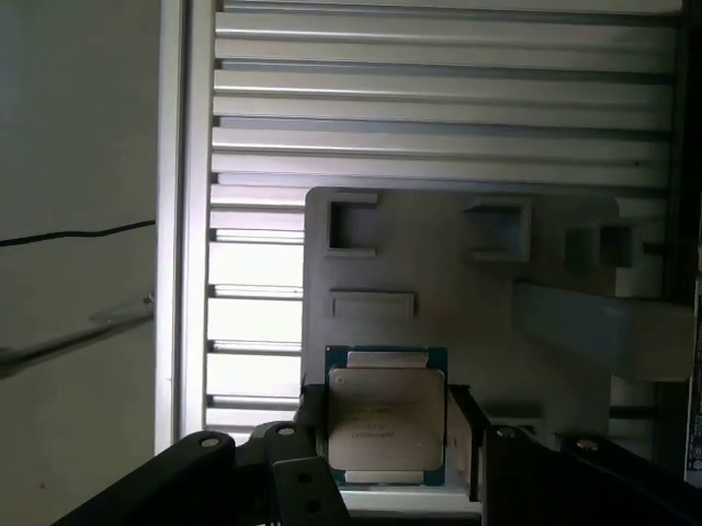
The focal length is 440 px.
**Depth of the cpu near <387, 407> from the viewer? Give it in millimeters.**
about 157 mm

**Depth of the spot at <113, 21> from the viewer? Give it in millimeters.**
about 1128 mm

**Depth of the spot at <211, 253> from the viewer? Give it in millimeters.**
about 305 mm

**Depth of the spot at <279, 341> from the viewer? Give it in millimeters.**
about 308 mm

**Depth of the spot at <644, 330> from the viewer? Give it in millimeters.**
about 162 mm

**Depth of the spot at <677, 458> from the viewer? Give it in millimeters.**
about 294 mm

